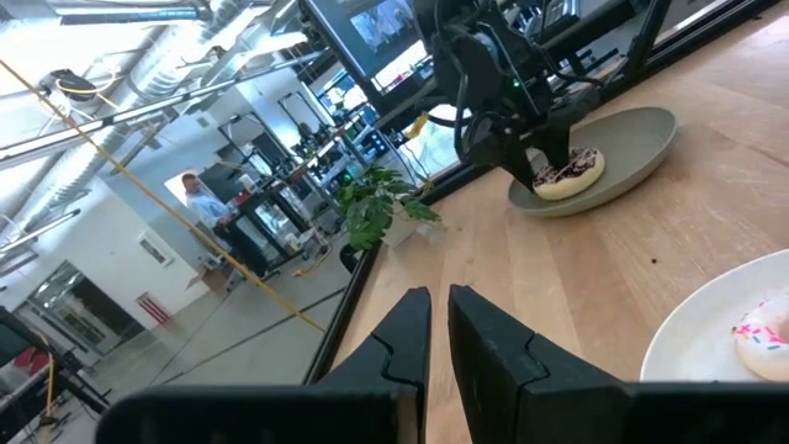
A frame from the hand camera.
Determine the lateral and vertical displacement of the end effector required to align it with the pink-white sprinkled donut in the gripper's own frame.
Move 175 mm to the right and 65 mm down to align with the pink-white sprinkled donut.
How big is the sideways gap from the hand to the grey plate at column 631, row 135, and which way?
257 mm to the right, roughly.
How far to the left or right of where the gripper is pointing is the white plate at column 692, row 355?
Close to 158 mm to the right.
In the end effector frame, what up/down move lines me up with the white plate at column 692, row 355?
Offset is 91 mm down.
How far must I push the gripper forward so the fingertips line up with the pink-white sprinkled donut?
About 76 mm, forward only.
how far forward must the claw go to be level with the grey plate at column 631, row 135
Approximately 367 mm.
